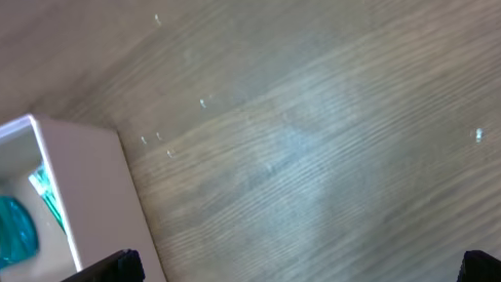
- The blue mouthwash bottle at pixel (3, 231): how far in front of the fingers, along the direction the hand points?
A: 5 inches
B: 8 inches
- B: 8 inches
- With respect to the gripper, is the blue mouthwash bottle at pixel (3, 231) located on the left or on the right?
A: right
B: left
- B: left
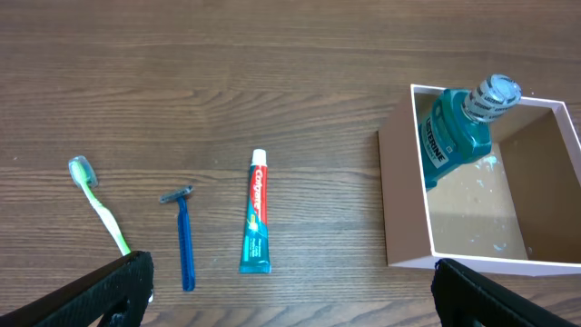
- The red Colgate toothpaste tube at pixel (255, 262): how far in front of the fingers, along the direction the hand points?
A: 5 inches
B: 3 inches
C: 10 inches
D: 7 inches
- D: 7 inches
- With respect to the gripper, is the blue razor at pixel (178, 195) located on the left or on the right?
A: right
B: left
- B: left
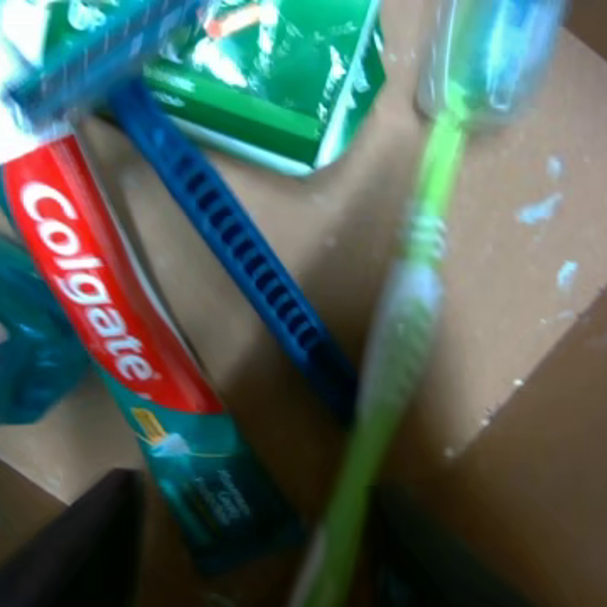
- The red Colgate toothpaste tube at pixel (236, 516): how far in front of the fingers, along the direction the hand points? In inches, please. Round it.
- 1 inch
